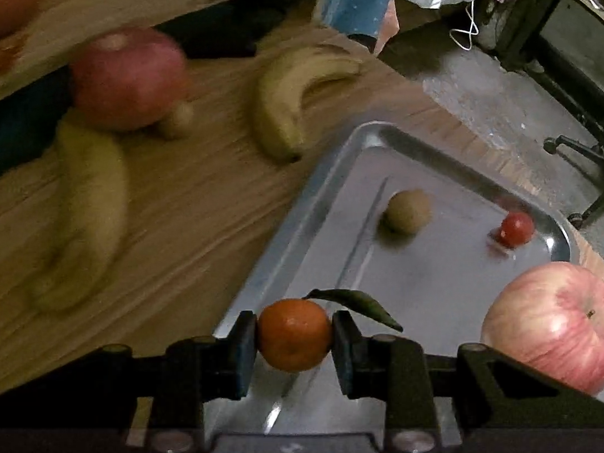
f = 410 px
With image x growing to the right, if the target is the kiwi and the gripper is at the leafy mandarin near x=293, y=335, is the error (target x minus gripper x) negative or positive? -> Positive.
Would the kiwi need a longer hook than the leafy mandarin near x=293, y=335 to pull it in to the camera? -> Yes.
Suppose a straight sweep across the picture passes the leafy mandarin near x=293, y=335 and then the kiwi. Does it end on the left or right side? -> Right.
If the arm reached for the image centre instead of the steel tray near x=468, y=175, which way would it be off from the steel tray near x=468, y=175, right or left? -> Left.
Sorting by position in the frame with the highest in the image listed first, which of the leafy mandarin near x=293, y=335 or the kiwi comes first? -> The kiwi.
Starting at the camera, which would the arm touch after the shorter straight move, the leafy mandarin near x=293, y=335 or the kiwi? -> The leafy mandarin.
